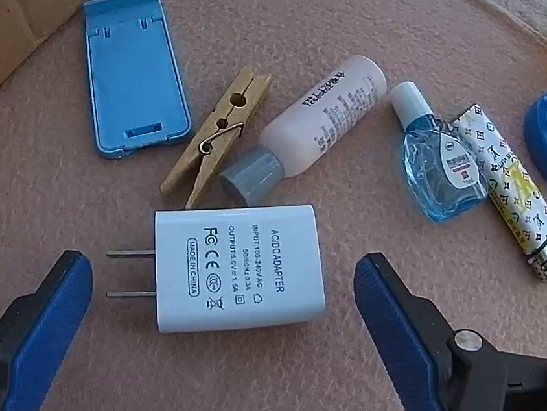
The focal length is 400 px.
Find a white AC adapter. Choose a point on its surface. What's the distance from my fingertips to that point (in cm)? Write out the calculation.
Where the fingertips would meet: pixel (224, 260), depth ≈ 12.9 cm
White AC adapter: pixel (239, 267), depth ≈ 10.5 cm
Ahead = object depth − fingertip depth = 10.5 − 12.9 = -2.4 cm
Right of the fingertips ≈ 0.4 cm
Down from the fingertips ≈ -0.5 cm
Total distance = √(ahead² + right² + down²) = √((-2.4)² + 0.4² + (-0.5)²) = 2.5 cm
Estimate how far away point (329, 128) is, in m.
0.131
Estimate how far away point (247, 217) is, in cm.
11.2
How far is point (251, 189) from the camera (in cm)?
12.5
